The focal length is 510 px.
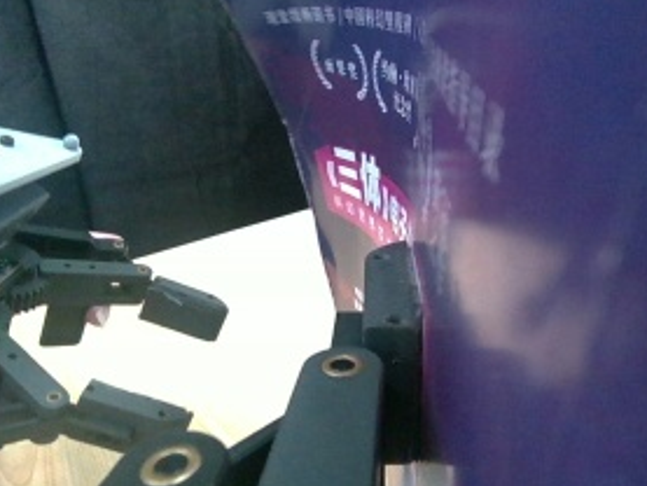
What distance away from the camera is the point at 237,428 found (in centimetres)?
32.7

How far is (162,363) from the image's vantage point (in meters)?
0.389

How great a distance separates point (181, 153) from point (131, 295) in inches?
40.66

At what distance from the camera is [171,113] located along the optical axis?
3.931 feet

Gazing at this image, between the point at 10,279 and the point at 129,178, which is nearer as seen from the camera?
the point at 10,279

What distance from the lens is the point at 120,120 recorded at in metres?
1.159

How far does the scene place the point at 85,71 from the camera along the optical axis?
1098 millimetres

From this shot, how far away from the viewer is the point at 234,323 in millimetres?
426

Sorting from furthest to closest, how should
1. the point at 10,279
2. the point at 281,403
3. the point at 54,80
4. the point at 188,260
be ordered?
the point at 54,80 > the point at 188,260 > the point at 281,403 > the point at 10,279

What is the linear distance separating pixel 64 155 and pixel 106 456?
0.188 meters

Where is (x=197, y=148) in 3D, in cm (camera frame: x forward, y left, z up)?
(125.9, 29.4, 22.5)

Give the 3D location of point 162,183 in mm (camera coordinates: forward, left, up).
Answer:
(1253, 373, 140)

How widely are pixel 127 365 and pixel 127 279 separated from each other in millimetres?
155

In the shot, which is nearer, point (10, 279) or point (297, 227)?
point (10, 279)

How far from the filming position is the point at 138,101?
115.8 centimetres

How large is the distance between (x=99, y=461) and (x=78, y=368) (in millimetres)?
97

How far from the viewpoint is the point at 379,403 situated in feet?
0.233

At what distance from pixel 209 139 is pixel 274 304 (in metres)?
0.897

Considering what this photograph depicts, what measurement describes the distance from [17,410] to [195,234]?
46.76 inches

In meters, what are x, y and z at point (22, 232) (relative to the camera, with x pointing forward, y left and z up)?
(0.251, 0.137, 0.005)

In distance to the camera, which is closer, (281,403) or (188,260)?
(281,403)

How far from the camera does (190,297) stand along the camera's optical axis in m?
0.271

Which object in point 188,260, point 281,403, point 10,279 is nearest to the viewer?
point 10,279
